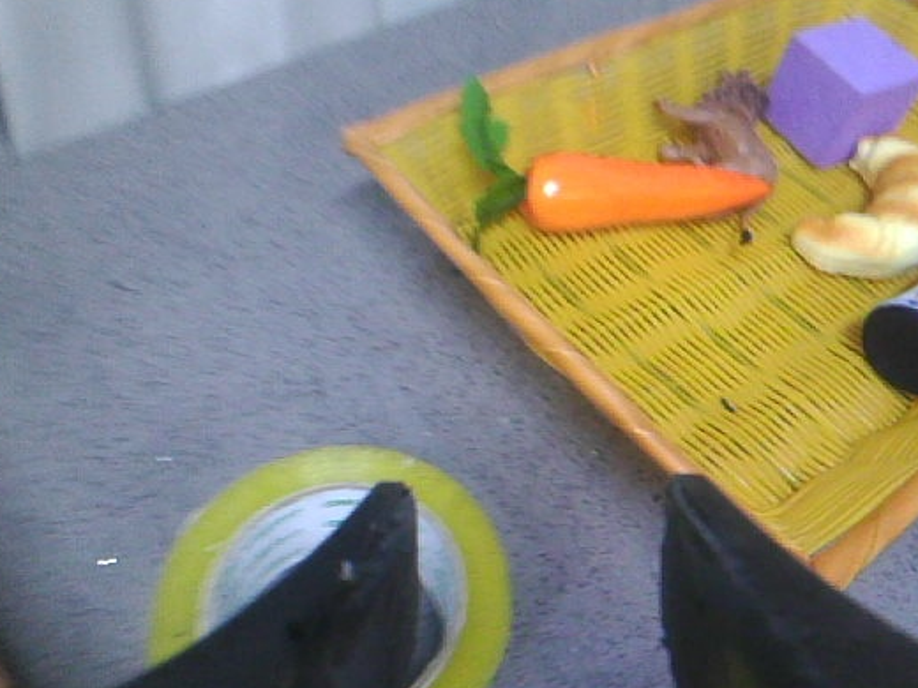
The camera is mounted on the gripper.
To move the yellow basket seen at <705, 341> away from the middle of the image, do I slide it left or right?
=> right
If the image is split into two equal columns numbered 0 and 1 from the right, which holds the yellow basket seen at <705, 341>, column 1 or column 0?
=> column 0
